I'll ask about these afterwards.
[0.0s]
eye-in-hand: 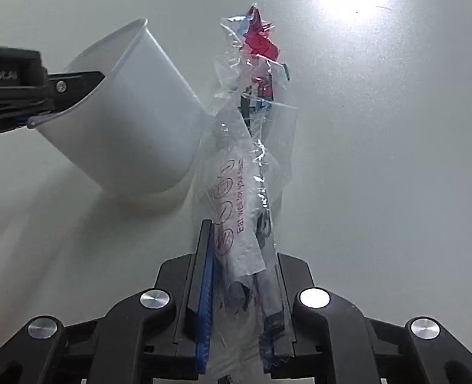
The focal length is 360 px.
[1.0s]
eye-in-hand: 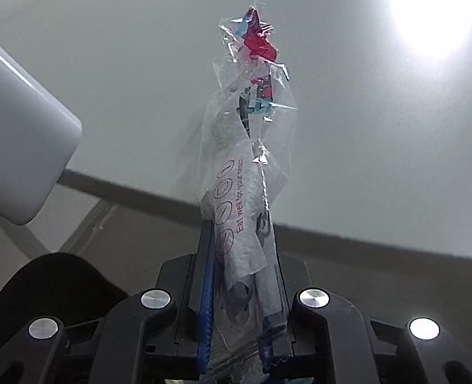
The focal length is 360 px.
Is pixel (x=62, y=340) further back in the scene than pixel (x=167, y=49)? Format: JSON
{"answer": false}
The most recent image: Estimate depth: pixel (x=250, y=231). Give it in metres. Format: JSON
{"answer_m": 0.101}
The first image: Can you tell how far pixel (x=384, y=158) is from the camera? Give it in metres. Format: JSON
{"answer_m": 0.158}
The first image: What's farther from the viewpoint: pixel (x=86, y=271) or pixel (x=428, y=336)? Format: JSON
{"answer": "pixel (x=86, y=271)"}
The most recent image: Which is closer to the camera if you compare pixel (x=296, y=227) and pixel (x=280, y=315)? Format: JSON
{"answer": "pixel (x=280, y=315)"}
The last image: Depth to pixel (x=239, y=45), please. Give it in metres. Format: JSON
{"answer_m": 0.188}
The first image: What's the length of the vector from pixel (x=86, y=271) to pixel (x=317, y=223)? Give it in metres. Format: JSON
{"answer_m": 0.106}
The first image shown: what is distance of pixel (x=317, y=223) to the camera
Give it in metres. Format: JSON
{"answer_m": 0.147}
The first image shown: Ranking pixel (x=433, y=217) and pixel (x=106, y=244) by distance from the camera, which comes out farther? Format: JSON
{"answer": "pixel (x=106, y=244)"}
